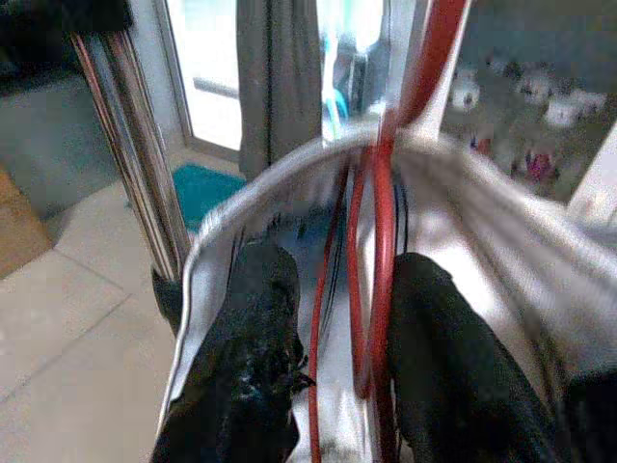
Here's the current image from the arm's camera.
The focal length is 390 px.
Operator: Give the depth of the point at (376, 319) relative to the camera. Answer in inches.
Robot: about 3.1 inches
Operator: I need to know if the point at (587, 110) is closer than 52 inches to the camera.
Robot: yes
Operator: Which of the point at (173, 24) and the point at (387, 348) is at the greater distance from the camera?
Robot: the point at (173, 24)
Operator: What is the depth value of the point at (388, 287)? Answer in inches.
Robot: about 3.1 inches
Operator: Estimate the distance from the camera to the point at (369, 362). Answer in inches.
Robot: about 2.9 inches
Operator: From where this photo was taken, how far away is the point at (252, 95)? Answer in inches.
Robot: about 40.7 inches
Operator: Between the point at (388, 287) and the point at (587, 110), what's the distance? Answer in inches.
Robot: about 26.6 inches
